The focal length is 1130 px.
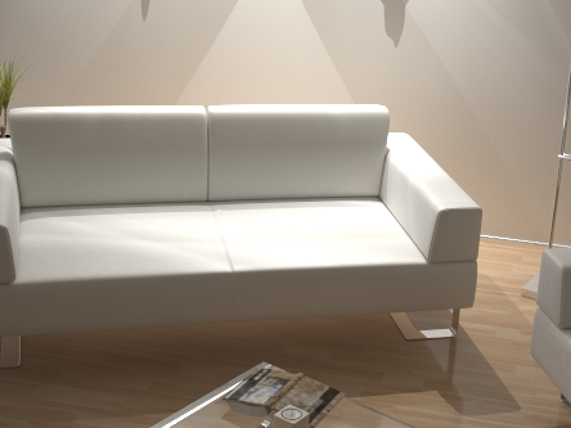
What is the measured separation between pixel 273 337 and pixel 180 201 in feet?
2.06

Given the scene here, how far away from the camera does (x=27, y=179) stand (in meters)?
4.21

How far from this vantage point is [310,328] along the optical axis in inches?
170

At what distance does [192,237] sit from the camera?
4041mm

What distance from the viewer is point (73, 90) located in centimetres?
543

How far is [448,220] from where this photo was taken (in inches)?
155

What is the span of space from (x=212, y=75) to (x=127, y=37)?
44cm

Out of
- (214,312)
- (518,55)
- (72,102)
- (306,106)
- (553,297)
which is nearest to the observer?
(553,297)

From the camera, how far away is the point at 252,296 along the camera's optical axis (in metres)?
3.88

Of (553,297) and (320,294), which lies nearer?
(553,297)

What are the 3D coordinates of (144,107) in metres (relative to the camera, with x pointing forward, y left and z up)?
(4.31, 0.53, 0.41)

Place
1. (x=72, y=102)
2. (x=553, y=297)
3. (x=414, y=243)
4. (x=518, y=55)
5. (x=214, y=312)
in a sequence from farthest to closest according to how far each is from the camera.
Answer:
(x=72, y=102) → (x=518, y=55) → (x=414, y=243) → (x=214, y=312) → (x=553, y=297)

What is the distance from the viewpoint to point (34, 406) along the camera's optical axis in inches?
147

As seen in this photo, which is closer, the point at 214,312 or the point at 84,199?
the point at 214,312

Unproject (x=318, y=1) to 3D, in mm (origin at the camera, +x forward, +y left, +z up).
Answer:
(5002, -146, 953)

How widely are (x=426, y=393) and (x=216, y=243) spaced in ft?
2.91

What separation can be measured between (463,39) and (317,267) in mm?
1540

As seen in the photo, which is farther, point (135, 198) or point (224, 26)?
point (224, 26)

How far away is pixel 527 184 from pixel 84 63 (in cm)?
216

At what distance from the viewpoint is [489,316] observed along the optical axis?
14.6 ft

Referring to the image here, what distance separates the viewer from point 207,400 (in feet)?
10.9

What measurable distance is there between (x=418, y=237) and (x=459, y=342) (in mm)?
466

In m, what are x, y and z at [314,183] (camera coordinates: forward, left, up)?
(4.44, -0.11, 0.12)
